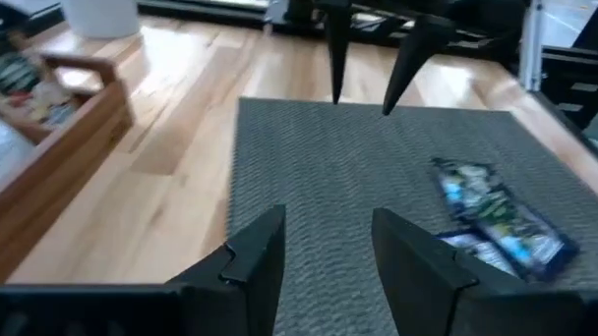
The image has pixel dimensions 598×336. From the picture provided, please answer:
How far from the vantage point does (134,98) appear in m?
0.371

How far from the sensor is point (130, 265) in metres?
0.209

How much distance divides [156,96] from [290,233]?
25.1cm

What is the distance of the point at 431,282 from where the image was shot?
67 mm

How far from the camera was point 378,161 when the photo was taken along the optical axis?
323 mm

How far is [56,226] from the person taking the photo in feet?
0.752

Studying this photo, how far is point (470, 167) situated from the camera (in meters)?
0.329

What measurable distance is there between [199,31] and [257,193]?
1.332ft

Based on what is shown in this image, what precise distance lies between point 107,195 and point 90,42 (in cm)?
33.4

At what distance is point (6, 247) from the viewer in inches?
7.58

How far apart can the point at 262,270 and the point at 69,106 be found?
0.302m

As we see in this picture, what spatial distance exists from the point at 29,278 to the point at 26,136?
0.106 meters

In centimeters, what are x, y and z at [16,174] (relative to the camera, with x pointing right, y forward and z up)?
(-17.4, 19.9, -0.4)

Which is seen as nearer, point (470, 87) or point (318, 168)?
point (318, 168)

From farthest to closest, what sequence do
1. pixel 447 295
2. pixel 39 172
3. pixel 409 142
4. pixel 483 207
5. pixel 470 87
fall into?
pixel 470 87 → pixel 409 142 → pixel 483 207 → pixel 39 172 → pixel 447 295

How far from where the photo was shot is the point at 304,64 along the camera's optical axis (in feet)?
1.617

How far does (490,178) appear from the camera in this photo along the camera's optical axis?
1.041ft

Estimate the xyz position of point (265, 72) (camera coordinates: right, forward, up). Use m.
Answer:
(-0.049, 0.462, 0.139)

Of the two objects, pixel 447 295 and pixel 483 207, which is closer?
pixel 447 295

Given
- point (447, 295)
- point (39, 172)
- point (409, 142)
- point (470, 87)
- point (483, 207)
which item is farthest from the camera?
point (470, 87)

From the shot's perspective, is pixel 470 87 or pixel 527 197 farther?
pixel 470 87

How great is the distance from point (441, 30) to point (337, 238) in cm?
17.5

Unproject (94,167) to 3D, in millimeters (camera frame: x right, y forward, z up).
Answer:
(-172, 271, 0)
